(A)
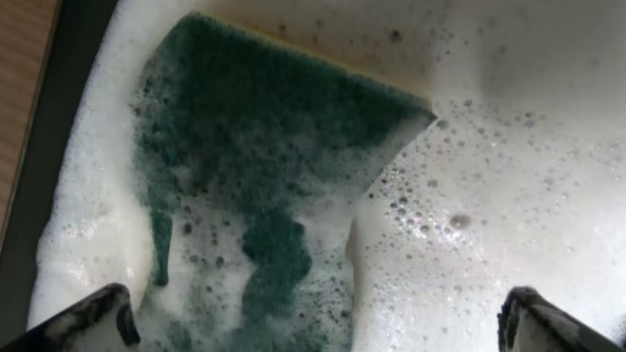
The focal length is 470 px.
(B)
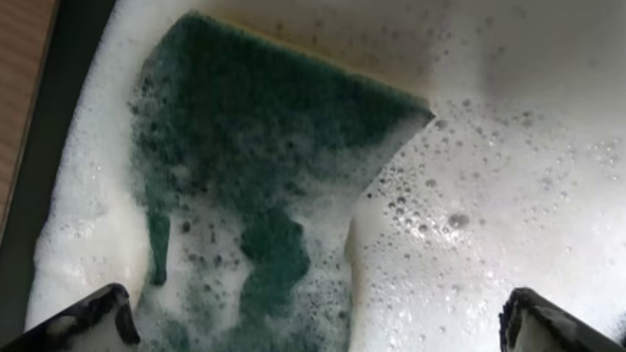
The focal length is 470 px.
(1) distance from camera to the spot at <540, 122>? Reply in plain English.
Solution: The spot at <540, 122> sits about 131 millimetres away.
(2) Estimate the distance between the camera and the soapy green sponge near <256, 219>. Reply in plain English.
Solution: The soapy green sponge near <256, 219> sits about 121 millimetres away.
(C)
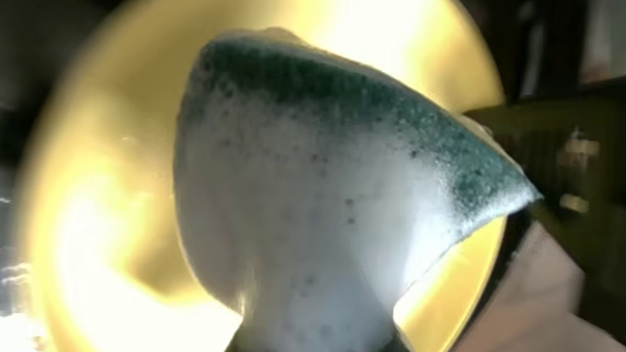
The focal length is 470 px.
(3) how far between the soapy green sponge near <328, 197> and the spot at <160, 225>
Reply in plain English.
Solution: I get 92 millimetres.
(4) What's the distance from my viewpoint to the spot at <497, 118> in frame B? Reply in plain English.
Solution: About 132 millimetres.
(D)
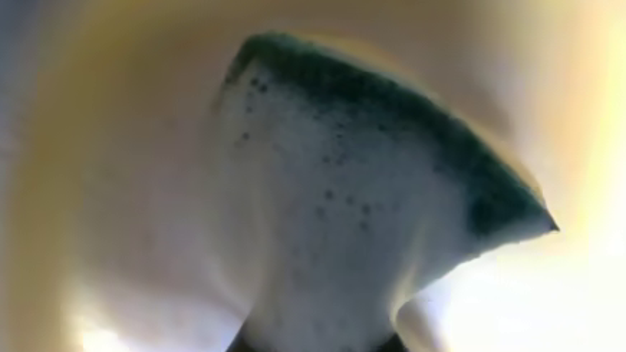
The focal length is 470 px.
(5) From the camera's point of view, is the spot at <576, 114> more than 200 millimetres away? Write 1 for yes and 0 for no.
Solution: 0
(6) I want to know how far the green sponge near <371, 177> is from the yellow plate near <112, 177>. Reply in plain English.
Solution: That's roughly 57 millimetres.
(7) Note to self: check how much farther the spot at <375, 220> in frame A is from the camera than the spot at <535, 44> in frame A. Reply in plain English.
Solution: Something like 21 millimetres.
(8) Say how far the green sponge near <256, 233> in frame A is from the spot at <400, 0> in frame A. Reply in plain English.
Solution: It's about 73 millimetres.
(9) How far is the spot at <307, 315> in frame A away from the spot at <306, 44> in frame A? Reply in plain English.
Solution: Roughly 76 millimetres in a straight line.
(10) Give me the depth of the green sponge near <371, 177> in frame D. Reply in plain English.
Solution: About 84 millimetres from the camera.
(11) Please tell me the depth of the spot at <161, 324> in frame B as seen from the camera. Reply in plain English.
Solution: The spot at <161, 324> in frame B sits about 129 millimetres away.
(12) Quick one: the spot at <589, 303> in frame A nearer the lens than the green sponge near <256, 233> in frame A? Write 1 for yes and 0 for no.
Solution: 0
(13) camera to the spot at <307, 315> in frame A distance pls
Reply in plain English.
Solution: It's roughly 135 millimetres from the lens.
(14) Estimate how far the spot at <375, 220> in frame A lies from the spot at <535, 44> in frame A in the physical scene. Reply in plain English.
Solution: Around 68 millimetres, point to point.
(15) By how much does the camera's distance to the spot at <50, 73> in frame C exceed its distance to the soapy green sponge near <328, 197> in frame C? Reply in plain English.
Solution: Roughly 49 millimetres farther from the camera.
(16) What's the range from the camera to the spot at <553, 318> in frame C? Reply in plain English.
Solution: 295 millimetres or so.
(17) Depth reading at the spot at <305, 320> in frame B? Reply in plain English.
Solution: Maybe 130 millimetres.
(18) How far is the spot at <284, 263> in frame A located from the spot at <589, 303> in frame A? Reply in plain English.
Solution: That's roughly 97 millimetres.
